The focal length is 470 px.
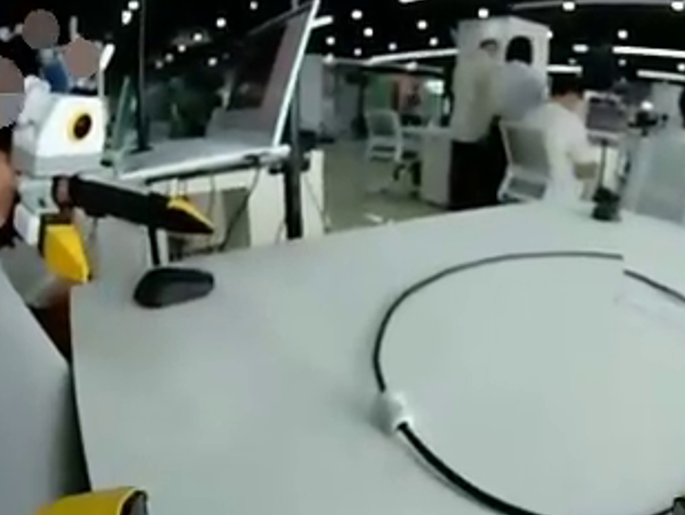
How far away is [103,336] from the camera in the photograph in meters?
0.438

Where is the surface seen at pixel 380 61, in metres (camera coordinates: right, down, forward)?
(0.416, -2.394, 5.362)

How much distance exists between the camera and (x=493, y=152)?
10.688 feet

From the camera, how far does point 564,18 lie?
468.0 cm

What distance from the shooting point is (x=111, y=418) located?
31.2cm

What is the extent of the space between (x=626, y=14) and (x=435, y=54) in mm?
2436

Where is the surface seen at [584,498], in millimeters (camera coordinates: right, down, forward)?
(141, 144, 226)

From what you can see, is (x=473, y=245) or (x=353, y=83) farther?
(x=353, y=83)

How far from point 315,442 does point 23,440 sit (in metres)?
0.210

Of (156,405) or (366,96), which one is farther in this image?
(366,96)

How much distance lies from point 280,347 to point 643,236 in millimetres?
789

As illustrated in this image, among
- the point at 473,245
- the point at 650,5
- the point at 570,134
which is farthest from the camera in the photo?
the point at 650,5

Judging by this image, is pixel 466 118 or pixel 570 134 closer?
pixel 570 134

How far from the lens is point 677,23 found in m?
3.996

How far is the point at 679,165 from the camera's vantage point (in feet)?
3.251

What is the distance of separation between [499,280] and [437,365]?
0.238 meters

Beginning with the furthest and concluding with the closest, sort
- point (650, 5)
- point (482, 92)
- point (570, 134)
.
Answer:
point (650, 5), point (482, 92), point (570, 134)

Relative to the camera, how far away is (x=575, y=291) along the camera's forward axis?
0.543 metres

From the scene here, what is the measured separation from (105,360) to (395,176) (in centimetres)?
466.5

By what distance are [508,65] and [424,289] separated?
294.2 centimetres

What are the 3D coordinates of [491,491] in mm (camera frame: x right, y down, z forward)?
(86, 139, 244)

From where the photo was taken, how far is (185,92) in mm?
4695

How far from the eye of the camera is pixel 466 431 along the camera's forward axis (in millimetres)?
300
